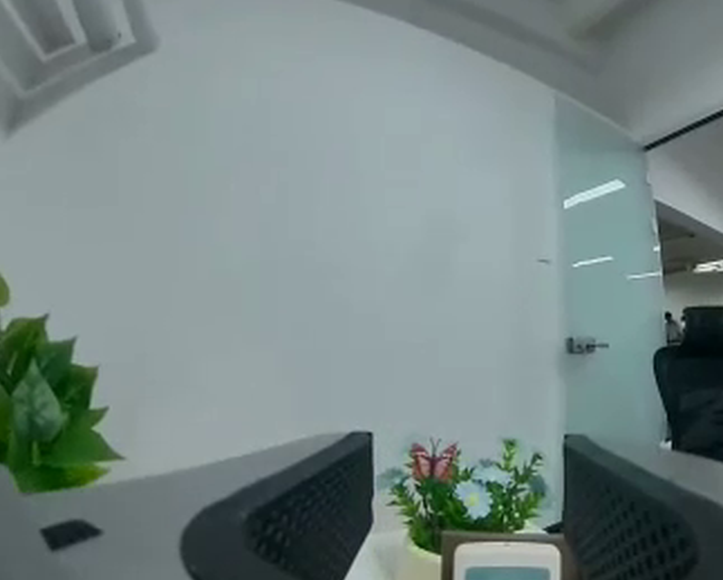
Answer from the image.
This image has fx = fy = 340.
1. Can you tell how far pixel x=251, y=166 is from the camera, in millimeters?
About 1184 millimeters
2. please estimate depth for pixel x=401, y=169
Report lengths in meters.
About 1.292 meters
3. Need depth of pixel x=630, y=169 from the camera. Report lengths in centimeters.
About 154.5 centimeters
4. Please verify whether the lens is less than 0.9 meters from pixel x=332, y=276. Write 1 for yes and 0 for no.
0
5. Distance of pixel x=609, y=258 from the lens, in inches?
About 56.5 inches
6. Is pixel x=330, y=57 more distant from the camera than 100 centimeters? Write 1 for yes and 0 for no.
1
